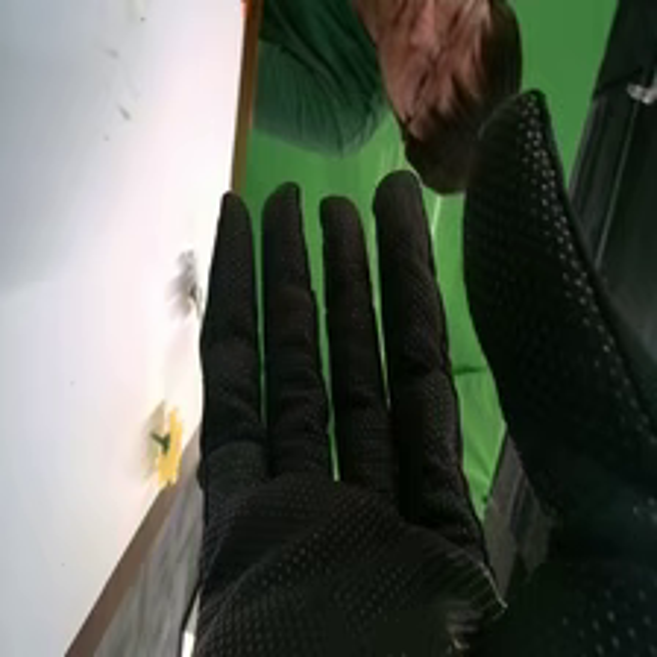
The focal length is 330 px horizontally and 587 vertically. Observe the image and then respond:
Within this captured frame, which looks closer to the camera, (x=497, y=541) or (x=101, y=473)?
(x=101, y=473)

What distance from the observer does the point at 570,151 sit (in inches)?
51.77

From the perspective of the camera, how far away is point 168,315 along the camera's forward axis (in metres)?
0.306

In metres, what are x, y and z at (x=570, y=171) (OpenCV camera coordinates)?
(0.963, -0.351, 1.324)

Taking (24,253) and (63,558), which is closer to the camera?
(24,253)

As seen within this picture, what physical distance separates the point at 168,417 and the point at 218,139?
0.171 m

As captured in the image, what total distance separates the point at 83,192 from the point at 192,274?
0.151 m

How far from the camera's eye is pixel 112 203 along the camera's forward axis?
211mm

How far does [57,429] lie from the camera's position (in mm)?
192

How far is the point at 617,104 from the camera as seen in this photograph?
92.50 inches

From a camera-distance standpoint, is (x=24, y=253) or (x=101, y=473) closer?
(x=24, y=253)

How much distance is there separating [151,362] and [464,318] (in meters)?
1.339

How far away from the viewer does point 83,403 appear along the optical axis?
0.211 metres

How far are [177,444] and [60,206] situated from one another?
0.172m

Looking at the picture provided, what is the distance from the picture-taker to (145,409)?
28.7 centimetres

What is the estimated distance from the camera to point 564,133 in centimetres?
130.9

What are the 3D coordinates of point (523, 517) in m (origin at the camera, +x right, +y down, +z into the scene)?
(1.426, 0.800, 2.445)
